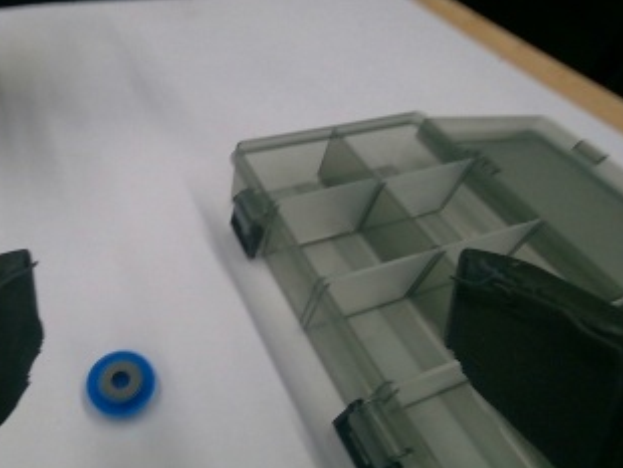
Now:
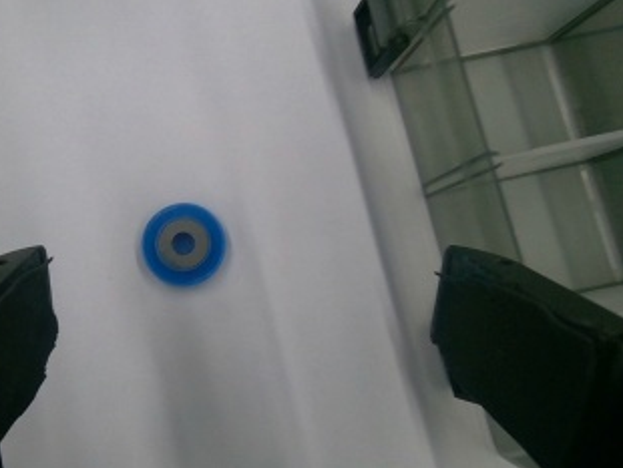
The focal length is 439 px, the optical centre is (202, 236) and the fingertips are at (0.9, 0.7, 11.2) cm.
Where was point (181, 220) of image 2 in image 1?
[118, 362]
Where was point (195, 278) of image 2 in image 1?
[131, 406]
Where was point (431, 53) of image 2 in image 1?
[281, 240]
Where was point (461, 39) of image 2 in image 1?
[299, 231]
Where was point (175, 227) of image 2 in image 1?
[114, 368]
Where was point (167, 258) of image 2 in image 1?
[107, 392]
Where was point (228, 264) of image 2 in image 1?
[157, 397]
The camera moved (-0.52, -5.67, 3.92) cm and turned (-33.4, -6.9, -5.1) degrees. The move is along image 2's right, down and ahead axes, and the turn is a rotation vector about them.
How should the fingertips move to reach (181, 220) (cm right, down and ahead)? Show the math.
Match in image 1: (118, 362)
Lens distortion: small
Corrected for the turn = (118, 362) rotated by (33.4, 6.9, 5.1) degrees = (174, 93)
Disparity in y = 93 - 220 = -127 px
Pixels from centre = 93 - 236 = -143 px
Depth = (focal length * move down - pixels from centre * move ahead) / disparity = (439 * (-5.67) - (-143) * 3.92) / (-127) = (-2489.13 - (-560.56)) / (-127) = -1928.57 / (-127) = 15.2 cm
Right of the camera = (x - centre x) * depth / focal length = (181 - 202) * 15.2 / 439 = -0.7 cm
Down from the camera = (y - centre y) * depth / focal length = (220 - 236) * 15.2 / 439 = -0.6 cm
Offset = (right, down, depth) - fingertips = (-0.7, -0.6, 15.2) - (0.9, 0.7, 11.2) = (-1.6, -1.3, 4.0) cm
If I closed now, would that point be between the fingertips? no
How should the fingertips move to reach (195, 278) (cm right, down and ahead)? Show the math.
Match in image 1: (131, 406)
Lens distortion: small
Corrected for the turn = (131, 406) rotated by (33.4, 6.9, 5.1) degrees = (185, 136)
Disparity in y = 136 - 278 = -142 px
Pixels from centre = 136 - 236 = -100 px
Depth = (focal length * move down - pixels from centre * move ahead) / disparity = (439 * (-5.67) - (-100) * 3.92) / (-142) = (-2489.13 - (-392)) / (-142) = -2097.13 / (-142) = 14.8 cm
Right of the camera = (x - centre x) * depth / focal length = (195 - 202) * 14.8 / 439 = -0.2 cm
Down from the camera = (y - centre y) * depth / focal length = (278 - 236) * 14.8 / 439 = 1.4 cm
Offset = (right, down, depth) - fingertips = (-0.2, 1.4, 14.8) - (0.9, 0.7, 11.2) = (-1.1, 0.7, 3.6) cm
If I closed now, would that point be between the fingertips? no
